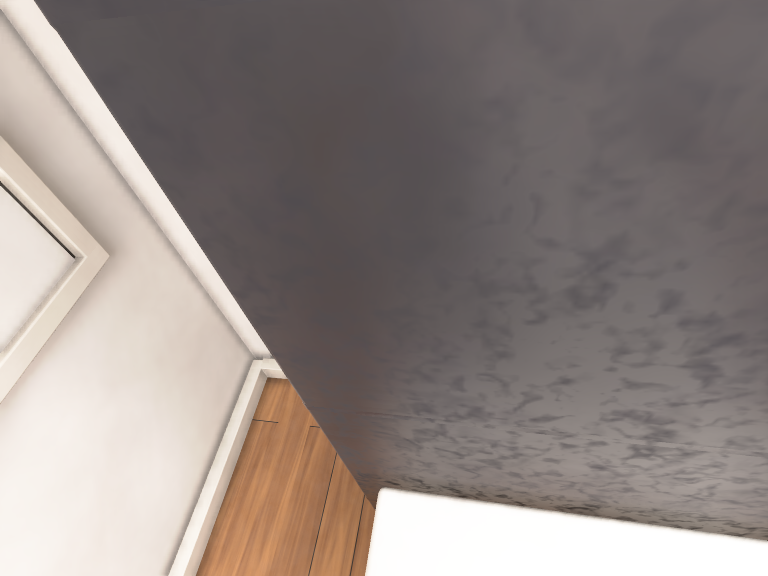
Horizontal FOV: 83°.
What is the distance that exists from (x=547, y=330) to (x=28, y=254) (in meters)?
0.983

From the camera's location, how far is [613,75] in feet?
0.686

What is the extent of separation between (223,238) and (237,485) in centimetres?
148.6

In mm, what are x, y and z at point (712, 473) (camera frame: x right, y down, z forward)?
(420, 237, 559)

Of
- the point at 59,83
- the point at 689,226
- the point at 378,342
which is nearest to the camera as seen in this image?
the point at 689,226

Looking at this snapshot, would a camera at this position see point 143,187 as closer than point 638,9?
No

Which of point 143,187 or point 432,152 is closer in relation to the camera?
point 432,152

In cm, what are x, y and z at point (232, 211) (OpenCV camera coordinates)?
(-11.3, -5.7, 32.6)

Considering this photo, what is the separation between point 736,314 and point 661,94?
0.666 feet

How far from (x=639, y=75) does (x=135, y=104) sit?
0.279 m

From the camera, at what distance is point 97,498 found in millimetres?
1097

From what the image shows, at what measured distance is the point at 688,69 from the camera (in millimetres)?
202

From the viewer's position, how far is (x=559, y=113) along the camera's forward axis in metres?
0.228

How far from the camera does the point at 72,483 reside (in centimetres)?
102.7

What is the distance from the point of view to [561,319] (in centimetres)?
36.2

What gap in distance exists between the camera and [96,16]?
22.8 cm

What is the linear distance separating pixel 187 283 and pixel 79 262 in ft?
1.463

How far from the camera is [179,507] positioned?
1.407 metres

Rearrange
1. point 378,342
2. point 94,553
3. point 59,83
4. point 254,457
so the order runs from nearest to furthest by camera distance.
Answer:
1. point 378,342
2. point 59,83
3. point 94,553
4. point 254,457

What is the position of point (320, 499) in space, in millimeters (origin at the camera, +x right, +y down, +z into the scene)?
(-218, 727, 1501)

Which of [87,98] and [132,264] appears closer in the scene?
[87,98]

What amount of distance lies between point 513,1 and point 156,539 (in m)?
1.602

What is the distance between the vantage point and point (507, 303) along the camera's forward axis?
358 millimetres
